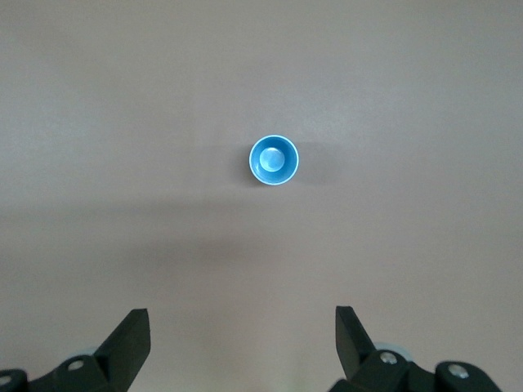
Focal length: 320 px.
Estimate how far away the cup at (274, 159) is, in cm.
56.8
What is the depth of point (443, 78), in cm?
57.1
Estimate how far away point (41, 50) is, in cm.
57.8
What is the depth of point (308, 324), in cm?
64.5
